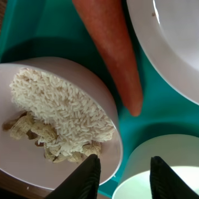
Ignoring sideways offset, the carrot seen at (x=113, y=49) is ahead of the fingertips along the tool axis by 4 centimetres.
